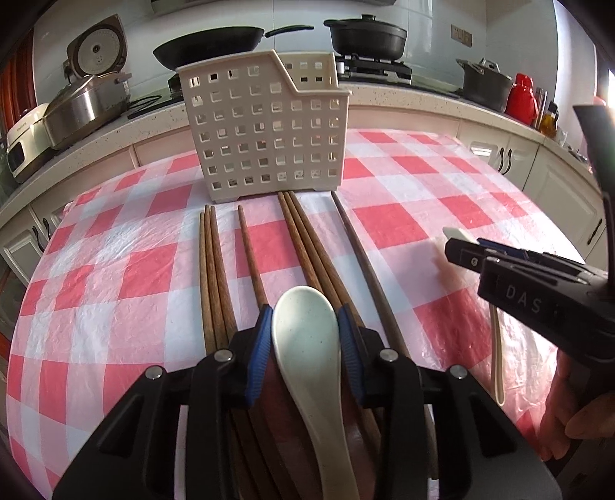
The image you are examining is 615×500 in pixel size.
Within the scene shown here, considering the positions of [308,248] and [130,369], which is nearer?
[130,369]

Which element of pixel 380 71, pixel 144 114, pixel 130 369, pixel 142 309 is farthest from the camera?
pixel 380 71

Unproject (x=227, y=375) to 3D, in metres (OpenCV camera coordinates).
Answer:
(-0.027, 0.042, 0.070)

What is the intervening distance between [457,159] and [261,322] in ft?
1.40

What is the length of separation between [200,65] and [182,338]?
210 mm

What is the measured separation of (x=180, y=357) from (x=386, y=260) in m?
0.17

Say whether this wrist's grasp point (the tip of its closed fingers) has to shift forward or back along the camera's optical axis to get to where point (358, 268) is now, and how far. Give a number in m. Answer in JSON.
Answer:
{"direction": "forward", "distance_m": 0.045}

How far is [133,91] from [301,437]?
3.744 feet

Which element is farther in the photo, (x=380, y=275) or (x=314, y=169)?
(x=314, y=169)

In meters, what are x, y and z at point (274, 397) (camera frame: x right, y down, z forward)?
(-0.018, 0.079, 0.113)

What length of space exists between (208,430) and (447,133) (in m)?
0.66

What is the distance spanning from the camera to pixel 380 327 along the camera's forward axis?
14.0 cm

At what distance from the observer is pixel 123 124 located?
0.945ft

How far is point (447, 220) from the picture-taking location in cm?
21.7

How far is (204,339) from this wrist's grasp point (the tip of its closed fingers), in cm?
6.9

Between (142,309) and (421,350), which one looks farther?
(142,309)

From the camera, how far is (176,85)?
410mm

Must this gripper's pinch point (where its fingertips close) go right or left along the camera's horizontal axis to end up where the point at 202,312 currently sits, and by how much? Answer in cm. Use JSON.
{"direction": "left", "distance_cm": 7.1}

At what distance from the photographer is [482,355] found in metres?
0.12

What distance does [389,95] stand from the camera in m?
0.36

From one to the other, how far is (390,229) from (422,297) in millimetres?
75

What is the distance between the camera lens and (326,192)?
0.25 m

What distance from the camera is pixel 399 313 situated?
0.485 feet

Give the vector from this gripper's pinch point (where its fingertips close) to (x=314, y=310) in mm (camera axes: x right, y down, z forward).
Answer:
(5, -3, -3)

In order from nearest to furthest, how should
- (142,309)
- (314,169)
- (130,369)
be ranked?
1. (130,369)
2. (142,309)
3. (314,169)

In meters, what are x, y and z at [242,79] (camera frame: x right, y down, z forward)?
(-0.053, -0.143, 0.152)

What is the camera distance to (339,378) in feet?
0.36
